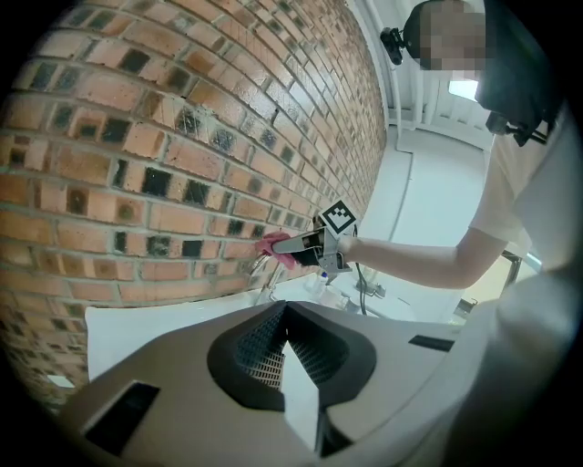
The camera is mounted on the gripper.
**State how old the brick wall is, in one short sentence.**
I can't tell the wall's age from a photo.

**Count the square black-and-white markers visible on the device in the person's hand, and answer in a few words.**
One marker

**Along the viewing direction, how far away is the spot seen at (286, 260)? Give it in mm. Just the number.**
320

**If I drew a straight line from the spot seen at (286, 260) to the spot seen at (271, 283), how long would it be? Give it in mm. Just the number.**
173

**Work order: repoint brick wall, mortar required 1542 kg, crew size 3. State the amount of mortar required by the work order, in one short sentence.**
The work order requires 1542 kg of mortar.

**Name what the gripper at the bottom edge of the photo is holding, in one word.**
Nothing

**As seen in the photo, which lies farther from the camera: the spot seen at (271, 283) or the spot at pixel (373, 232)?**
spot at pixel (373, 232)

